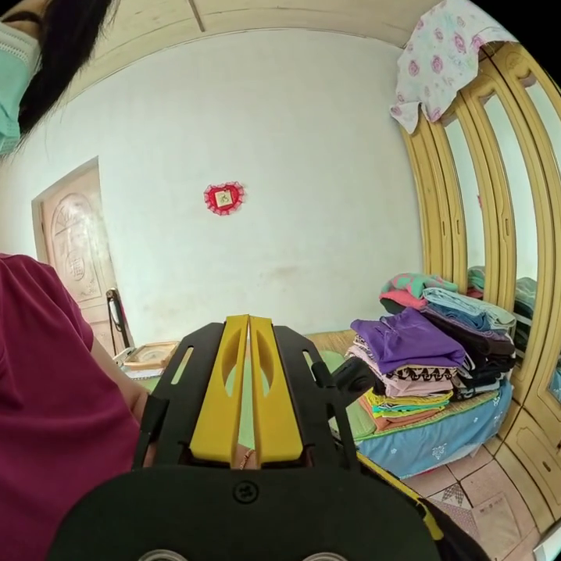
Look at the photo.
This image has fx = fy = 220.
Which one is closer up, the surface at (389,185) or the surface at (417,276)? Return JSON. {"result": "surface at (417,276)"}
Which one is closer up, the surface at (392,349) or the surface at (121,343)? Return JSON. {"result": "surface at (392,349)"}
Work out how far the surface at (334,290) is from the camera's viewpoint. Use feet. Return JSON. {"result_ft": 5.5}
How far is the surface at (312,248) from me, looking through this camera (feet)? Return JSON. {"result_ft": 5.4}
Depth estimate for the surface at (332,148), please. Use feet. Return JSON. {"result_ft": 5.2}
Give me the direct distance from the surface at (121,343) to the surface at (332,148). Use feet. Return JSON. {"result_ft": 7.9}
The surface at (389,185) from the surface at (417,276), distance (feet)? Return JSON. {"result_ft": 2.8}
